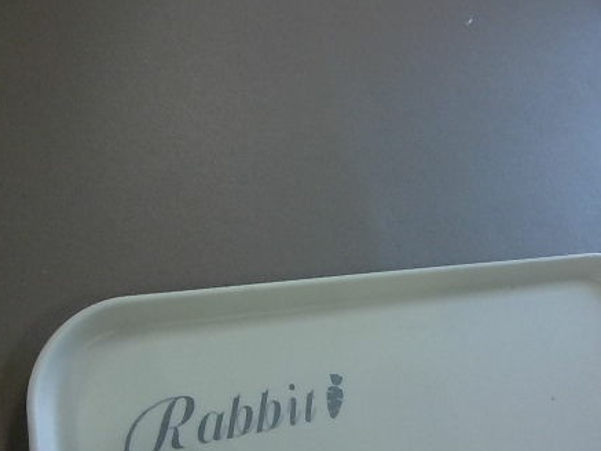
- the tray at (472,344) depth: 29.3cm
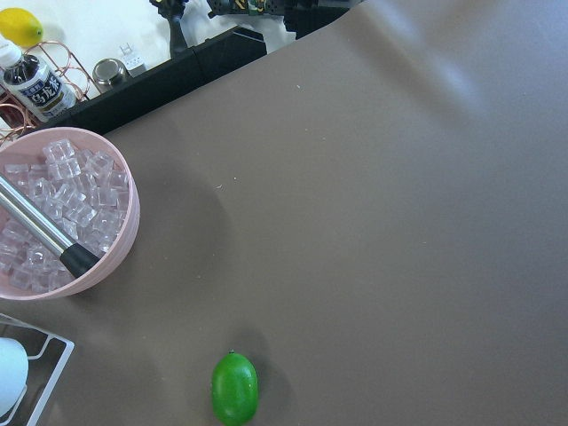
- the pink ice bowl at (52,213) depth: 46.9cm
